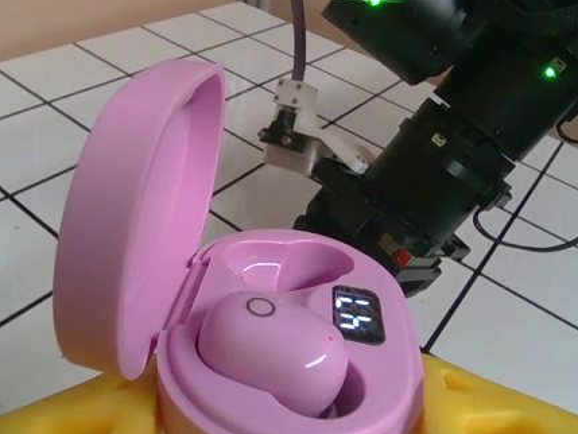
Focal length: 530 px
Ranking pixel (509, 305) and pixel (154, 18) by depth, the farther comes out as pixel (154, 18).
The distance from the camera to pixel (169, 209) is 4 inches.
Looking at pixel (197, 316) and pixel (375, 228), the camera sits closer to pixel (197, 316).
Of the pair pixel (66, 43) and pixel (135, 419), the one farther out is pixel (66, 43).
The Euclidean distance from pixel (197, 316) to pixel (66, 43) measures 25 inches.
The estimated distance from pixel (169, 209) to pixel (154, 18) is 27 inches.
